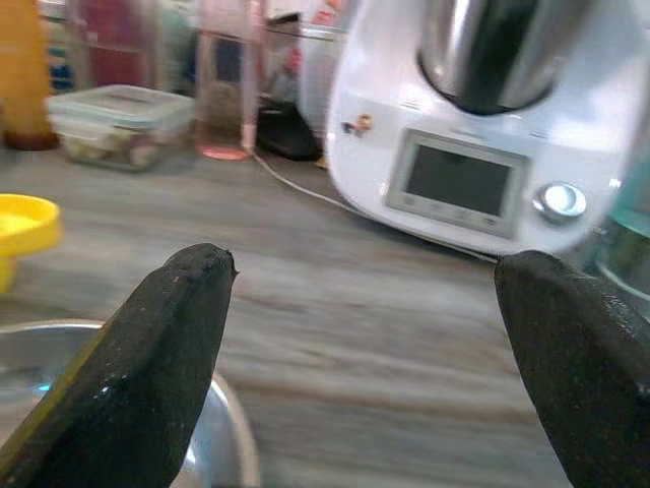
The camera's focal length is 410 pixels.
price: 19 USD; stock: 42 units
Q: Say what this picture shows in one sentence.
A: A gripper with two dark fingers is held over a wood-patterned counter, facing a white kitchen appliance with a small screen and a silver knob.
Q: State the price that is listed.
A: 19 USD
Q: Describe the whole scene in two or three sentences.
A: A white kitchen appliance with a dark screen, a round knob and a metal jug stands at the back of a greyish wood-patterned surface. To its left are a clear lidded food container, a pinkish transparent vessel and other containers, with a yellow plastic object nearer the left edge. Two dark gripper fingers reach in from the bottom corners, and part of a shiny metal bowl is visible behind the left one.
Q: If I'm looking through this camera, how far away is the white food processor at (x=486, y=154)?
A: 39.9 centimetres
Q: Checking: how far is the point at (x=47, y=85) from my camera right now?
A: 42.7 centimetres
